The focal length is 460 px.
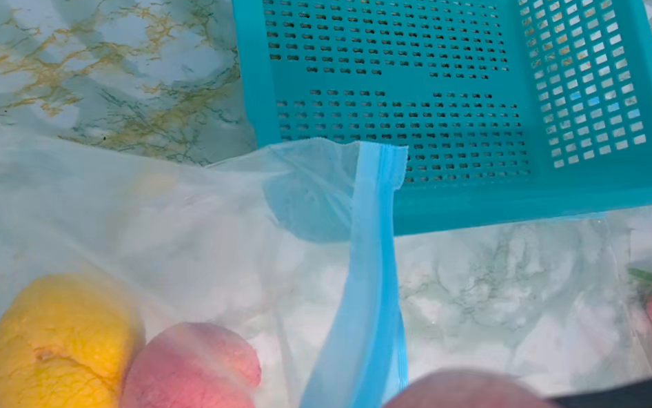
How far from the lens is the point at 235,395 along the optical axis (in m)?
0.21

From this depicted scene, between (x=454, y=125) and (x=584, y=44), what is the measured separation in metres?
0.14

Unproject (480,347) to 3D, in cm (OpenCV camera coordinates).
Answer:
(13.1, 11.4, 40.0)

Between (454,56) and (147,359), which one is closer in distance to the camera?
(147,359)

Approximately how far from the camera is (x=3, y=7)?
0.977 feet

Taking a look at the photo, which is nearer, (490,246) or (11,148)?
(11,148)

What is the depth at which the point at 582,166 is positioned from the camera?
443 millimetres

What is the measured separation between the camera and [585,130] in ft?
1.45

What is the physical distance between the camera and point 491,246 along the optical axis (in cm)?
42.7

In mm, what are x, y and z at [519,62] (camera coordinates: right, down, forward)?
(197, -135, 486)

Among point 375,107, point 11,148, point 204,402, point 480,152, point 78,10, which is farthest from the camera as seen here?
point 480,152

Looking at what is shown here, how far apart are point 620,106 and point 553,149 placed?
65 mm

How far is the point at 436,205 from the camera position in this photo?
11.38 inches

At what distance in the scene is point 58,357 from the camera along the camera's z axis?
20.4 cm

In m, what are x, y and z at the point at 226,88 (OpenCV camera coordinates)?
(-0.076, -0.083, 0.352)

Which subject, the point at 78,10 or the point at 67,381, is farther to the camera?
the point at 78,10

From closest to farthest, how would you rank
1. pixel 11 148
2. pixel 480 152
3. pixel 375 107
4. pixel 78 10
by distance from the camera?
pixel 11 148 → pixel 78 10 → pixel 375 107 → pixel 480 152

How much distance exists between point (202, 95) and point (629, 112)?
1.178ft

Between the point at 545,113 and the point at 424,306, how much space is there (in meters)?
0.23

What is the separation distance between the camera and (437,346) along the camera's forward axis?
383 millimetres

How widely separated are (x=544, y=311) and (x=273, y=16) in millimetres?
345

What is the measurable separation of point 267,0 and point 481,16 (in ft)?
0.74

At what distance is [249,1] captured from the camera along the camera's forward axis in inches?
10.00
